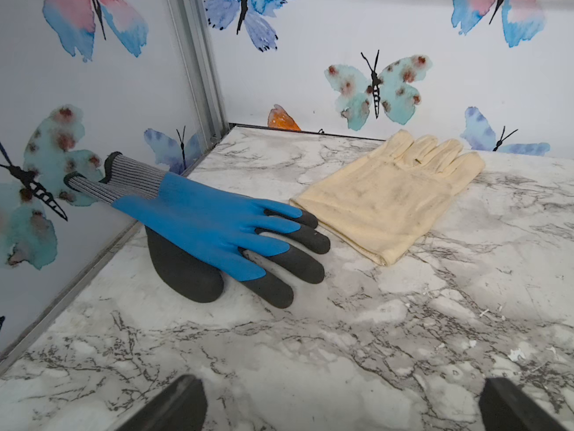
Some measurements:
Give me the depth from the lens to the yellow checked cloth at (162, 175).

Not in frame.

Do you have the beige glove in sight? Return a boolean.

True

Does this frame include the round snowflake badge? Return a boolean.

False

